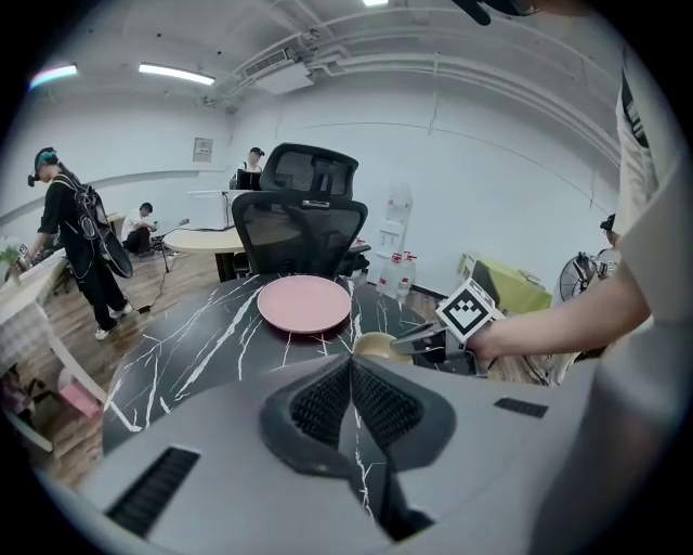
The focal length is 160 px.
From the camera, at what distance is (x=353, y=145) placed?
1883 mm

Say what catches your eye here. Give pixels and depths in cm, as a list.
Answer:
- black office chair (300,222): 55.5 cm
- pink plate (304,305): 44.4 cm

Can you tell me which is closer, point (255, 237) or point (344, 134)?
point (255, 237)

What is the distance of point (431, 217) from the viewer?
5.955 feet

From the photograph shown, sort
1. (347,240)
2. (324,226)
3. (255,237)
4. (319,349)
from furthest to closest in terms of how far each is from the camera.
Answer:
(347,240), (324,226), (255,237), (319,349)

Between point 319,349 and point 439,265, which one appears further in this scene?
point 439,265

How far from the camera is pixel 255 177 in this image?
1.695 m

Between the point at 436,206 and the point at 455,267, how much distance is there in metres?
0.805

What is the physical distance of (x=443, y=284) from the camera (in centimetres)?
202.2

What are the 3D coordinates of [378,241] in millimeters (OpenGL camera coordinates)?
(400, 454, -2017)

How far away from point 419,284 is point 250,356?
7.337ft

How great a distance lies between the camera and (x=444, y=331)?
0.759 ft

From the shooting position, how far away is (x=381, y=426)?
67 mm

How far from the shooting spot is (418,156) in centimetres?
162.6

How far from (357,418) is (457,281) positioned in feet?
7.308

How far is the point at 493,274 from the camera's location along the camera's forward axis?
123.7cm

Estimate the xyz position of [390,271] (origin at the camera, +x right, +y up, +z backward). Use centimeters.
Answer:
(48.5, 6.2, -178.2)

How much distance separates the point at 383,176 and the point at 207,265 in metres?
2.672
